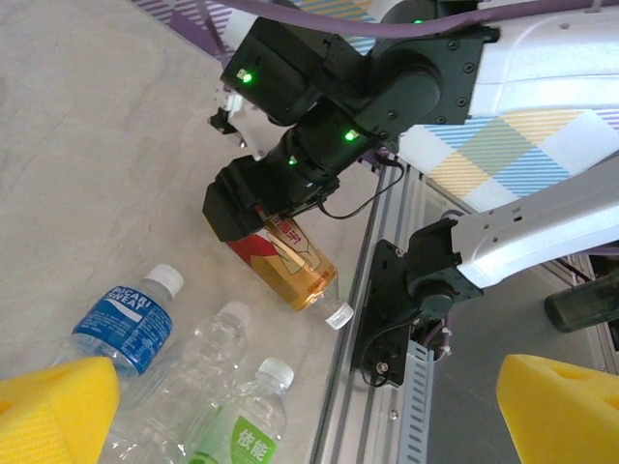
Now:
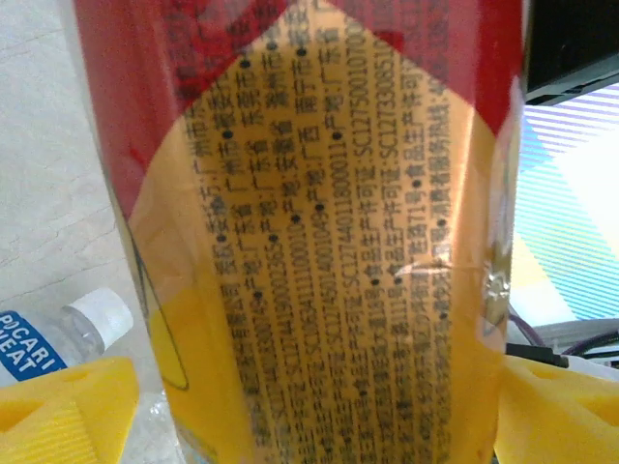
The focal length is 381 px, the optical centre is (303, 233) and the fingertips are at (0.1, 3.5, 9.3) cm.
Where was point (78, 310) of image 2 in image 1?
[152, 280]
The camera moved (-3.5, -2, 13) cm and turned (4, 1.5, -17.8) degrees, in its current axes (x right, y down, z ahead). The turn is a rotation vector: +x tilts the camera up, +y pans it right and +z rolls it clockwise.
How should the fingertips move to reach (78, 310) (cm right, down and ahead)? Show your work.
In image 1: (152, 280)
Lens distortion: small
With the camera's turn undone = (152, 280) rotated by (-4, -1.5, 17.8) degrees = (128, 256)
Parallax in y = 256 - 310 = -54 px
Pixels from centre = 256 - 233 = 23 px
Depth = (focal length · move down - pixels from centre · move ahead) / parallax = (381 · (-2) - 23 · 13) / (-54) = (-762 - 299) / (-54) = -1061 / (-54) = 19.6 cm
Right of the camera = (x - centre x) · depth / focal length = (78 - 303) · 19.6 / 381 = -11.6 cm
Down from the camera = (y - centre y) · depth / focal length = (310 - 233) · 19.6 / 381 = 4.0 cm
From the fingertips = (right, down, depth) - fingertips = (-11.6, 4.0, 19.6) - (0.1, 3.5, 9.3) = (-11.7, 0.5, 10.3) cm
Between the fingers? no
